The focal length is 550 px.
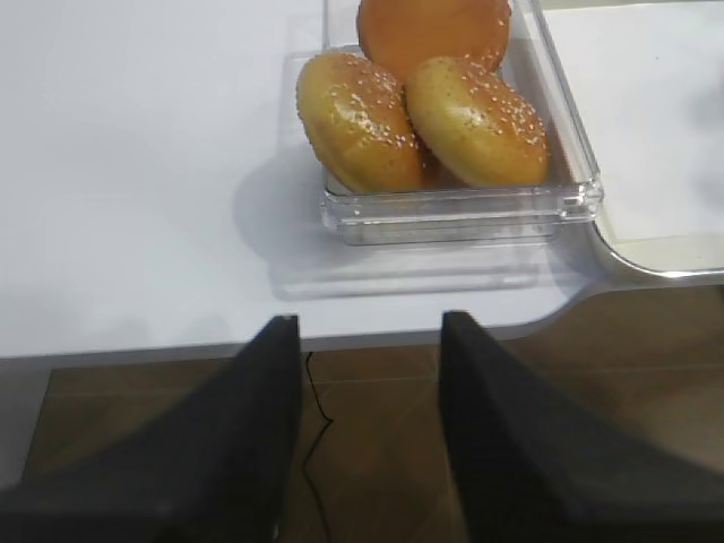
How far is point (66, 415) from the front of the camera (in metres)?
1.114

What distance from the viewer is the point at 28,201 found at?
335 millimetres

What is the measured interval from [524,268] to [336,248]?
104 millimetres

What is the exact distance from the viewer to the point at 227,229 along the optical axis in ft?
1.051

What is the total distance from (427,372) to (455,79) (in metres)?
0.924

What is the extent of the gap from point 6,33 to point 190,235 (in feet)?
0.824

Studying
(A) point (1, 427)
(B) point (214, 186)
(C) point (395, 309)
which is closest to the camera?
(C) point (395, 309)

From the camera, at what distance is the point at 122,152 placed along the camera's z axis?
353mm

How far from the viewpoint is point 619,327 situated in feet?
3.778

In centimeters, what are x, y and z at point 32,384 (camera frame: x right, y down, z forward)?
(-65.6, 27.4, 110.9)

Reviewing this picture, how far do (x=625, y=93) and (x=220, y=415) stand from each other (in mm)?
366

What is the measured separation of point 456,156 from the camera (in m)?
0.258

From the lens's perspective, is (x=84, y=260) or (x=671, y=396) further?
(x=671, y=396)

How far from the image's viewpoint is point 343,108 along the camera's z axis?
25.0 centimetres

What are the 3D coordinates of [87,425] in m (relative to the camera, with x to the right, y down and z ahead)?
(-0.544, 0.355, 1.104)

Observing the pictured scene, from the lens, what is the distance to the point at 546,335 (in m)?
1.144

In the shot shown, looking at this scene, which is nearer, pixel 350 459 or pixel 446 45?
pixel 446 45

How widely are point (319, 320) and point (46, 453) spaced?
1044mm

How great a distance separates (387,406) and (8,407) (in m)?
0.714

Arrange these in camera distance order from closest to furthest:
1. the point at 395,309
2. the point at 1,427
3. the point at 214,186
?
the point at 395,309, the point at 214,186, the point at 1,427

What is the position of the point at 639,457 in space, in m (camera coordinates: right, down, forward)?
(0.032, 0.024, 0.064)

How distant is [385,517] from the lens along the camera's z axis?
100.0cm

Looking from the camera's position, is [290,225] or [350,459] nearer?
[290,225]
